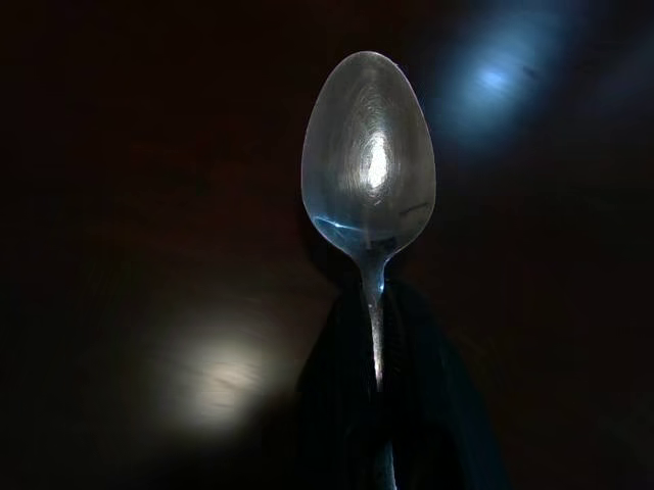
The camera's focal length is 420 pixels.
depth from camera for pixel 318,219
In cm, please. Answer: Roughly 12.2 centimeters.
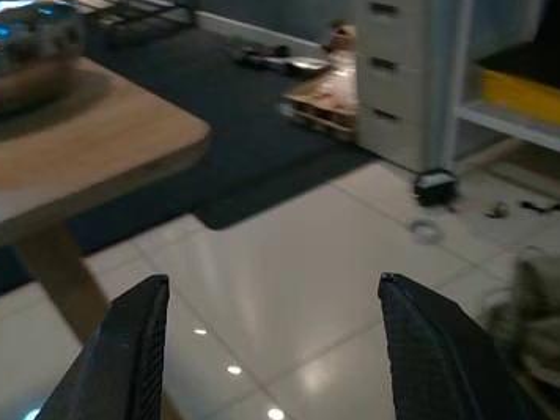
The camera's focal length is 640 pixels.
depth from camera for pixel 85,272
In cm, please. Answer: Roughly 54.3 centimeters.
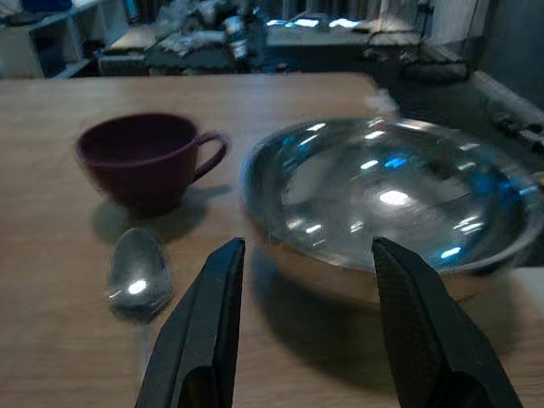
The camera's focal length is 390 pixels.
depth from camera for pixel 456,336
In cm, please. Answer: Roughly 7.0 centimeters.
